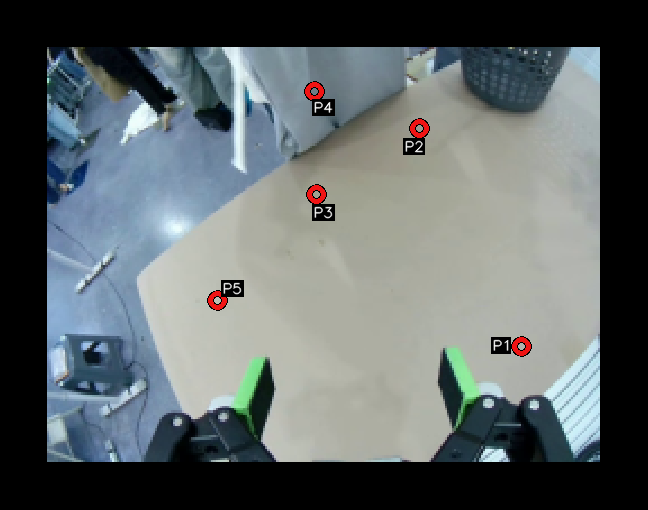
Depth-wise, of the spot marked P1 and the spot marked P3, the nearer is the spot marked P1.
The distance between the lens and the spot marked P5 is 515 millimeters.
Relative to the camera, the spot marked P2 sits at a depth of 526 millimeters.
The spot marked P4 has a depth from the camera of 465 millimeters.
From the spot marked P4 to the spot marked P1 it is 508 millimeters.
